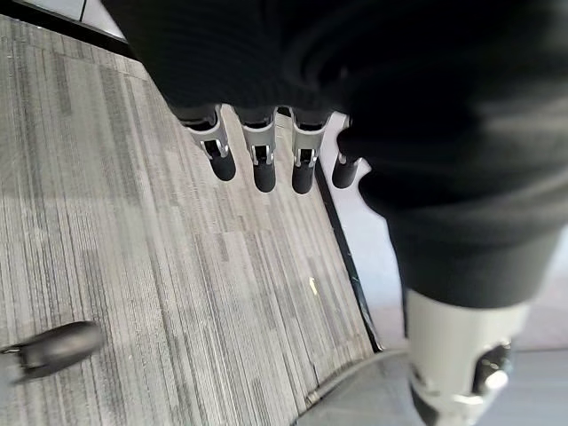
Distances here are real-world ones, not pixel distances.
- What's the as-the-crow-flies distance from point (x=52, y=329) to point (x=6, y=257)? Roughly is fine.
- 14 cm.
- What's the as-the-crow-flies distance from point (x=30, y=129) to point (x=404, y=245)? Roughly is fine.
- 75 cm.
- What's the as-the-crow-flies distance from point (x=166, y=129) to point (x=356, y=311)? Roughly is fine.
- 91 cm.
